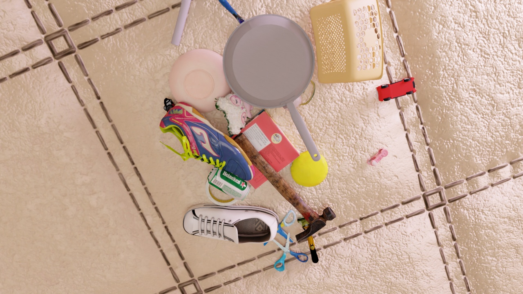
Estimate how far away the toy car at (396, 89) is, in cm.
89.7
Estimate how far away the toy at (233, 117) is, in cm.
86.1
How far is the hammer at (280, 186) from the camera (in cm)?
91.4
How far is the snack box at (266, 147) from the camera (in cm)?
91.7
